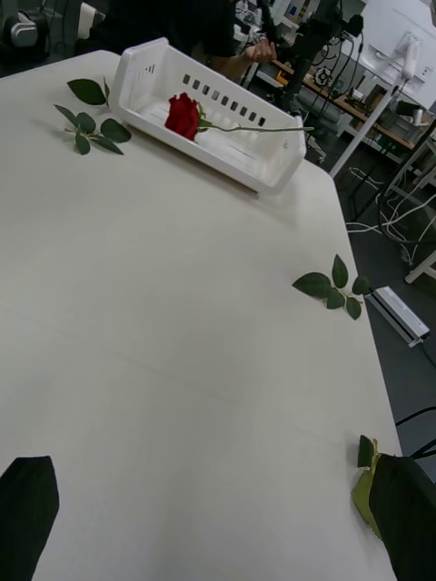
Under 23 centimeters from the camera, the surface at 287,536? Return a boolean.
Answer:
false
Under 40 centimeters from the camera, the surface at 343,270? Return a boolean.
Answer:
false
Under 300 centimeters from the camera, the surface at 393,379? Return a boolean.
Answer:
true
